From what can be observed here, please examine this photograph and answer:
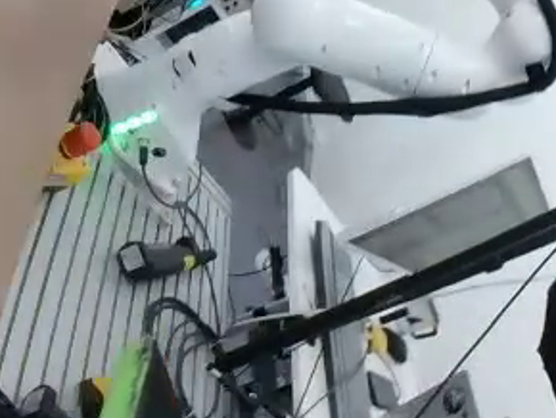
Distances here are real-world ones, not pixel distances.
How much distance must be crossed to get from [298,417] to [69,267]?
0.421m

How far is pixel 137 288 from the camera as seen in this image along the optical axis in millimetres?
980

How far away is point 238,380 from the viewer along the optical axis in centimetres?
108.7

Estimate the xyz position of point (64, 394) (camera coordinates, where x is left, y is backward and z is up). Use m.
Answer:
(0.247, -0.763, -0.216)

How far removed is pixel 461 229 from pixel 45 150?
799mm

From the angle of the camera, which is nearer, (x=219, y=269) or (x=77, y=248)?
(x=77, y=248)

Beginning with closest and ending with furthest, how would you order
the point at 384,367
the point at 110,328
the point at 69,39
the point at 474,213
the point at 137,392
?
the point at 137,392
the point at 69,39
the point at 110,328
the point at 474,213
the point at 384,367

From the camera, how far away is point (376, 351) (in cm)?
145.7

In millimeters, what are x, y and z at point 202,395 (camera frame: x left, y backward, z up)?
(115, -1016, -280)

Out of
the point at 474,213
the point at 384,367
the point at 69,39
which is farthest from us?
the point at 384,367

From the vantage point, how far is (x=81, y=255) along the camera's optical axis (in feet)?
2.946

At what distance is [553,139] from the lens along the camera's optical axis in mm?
2919

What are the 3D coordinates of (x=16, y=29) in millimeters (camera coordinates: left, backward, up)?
(284, -697, 187)

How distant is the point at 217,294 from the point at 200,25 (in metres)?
1.955

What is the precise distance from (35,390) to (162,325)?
0.314 metres

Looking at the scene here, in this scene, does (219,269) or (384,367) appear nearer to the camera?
(219,269)

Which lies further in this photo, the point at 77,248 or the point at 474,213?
the point at 474,213

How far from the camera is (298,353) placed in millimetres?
1135

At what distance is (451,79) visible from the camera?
918mm

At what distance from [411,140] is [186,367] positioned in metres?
2.704

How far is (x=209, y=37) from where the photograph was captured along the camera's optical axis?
996 mm

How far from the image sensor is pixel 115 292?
934 mm

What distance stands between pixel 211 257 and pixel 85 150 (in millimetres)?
405
